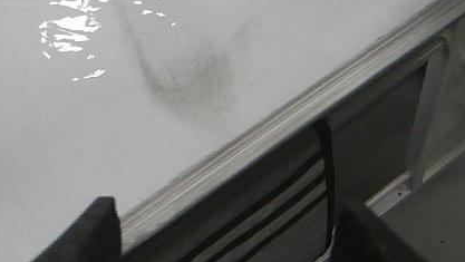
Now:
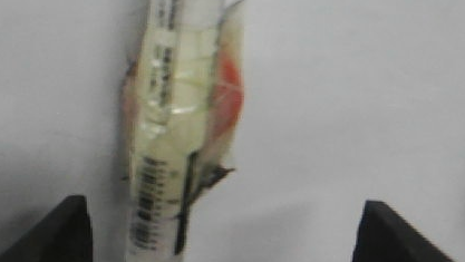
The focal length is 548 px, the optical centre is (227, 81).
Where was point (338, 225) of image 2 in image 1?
[76, 127]
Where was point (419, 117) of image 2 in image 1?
[87, 51]
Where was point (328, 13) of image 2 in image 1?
[1, 16]
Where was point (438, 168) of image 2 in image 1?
[117, 75]
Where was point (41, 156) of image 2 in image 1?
out of view
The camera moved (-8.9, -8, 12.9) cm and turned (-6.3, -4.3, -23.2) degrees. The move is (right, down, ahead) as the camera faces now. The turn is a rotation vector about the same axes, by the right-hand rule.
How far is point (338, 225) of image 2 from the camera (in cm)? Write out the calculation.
Match in image 1: (76, 127)
Lens distortion: small
With the camera's turn undone = (76, 127) rotated by (6.3, 4.3, 23.2) degrees = (124, 14)
Shift in x = 124 - 338 = -214 px
Pixels from centre = 124 - 227 = -103 px
Depth = (focal length * move right - pixels from centre * move ahead) / shift = (548 * (-8.9) - (-103) * 12.9) / (-214) = (-4877.2 - (-1328.7)) / (-214) = -3548.5 / (-214) = 16.6 cm
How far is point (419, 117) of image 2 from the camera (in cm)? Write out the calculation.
Match in image 1: (87, 51)
Lens distortion: small
With the camera's turn undone = (87, 51) rotated by (6.3, 4.3, 23.2) degrees = (162, -53)
Shift in x = 162 - 419 = -257 px
Pixels from centre = 162 - 227 = -65 px
Depth = (focal length * move right - pixels from centre * move ahead) / shift = (548 * (-8.9) - (-65) * 12.9) / (-257) = (-4877.2 - (-838.5)) / (-257) = -4038.7 / (-257) = 15.7 cm
